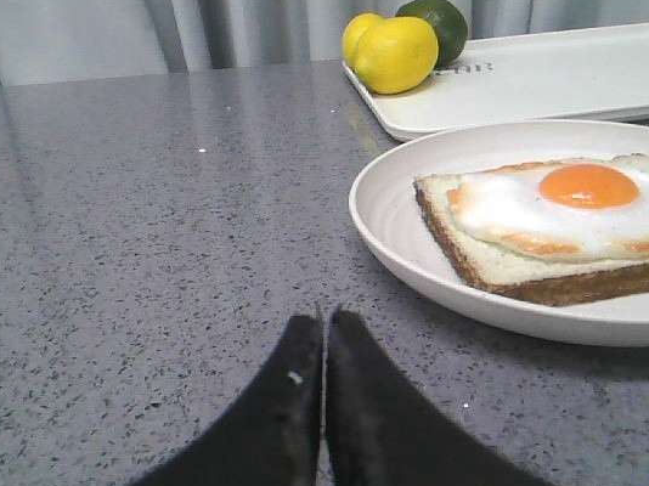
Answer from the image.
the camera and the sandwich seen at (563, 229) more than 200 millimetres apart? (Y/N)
Y
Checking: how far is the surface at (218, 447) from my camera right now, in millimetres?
73 millimetres
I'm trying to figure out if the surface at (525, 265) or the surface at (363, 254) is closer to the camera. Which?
the surface at (525, 265)
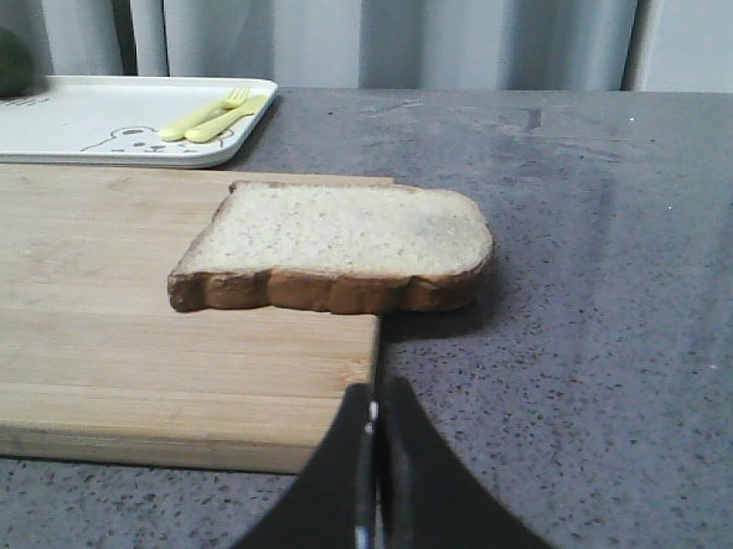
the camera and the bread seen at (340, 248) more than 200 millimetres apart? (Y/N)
Y
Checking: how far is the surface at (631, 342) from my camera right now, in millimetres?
264 millimetres
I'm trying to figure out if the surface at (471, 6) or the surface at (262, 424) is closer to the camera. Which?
the surface at (262, 424)
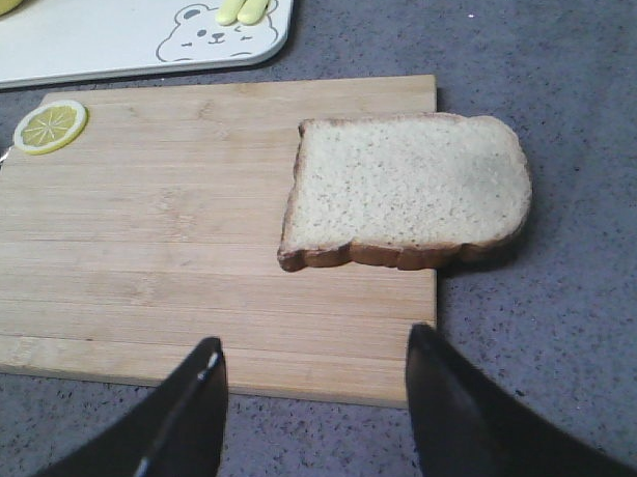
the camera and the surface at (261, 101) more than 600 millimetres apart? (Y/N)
N
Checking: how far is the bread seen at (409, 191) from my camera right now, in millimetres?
291 millimetres
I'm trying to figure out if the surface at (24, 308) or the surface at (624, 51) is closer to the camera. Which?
the surface at (24, 308)
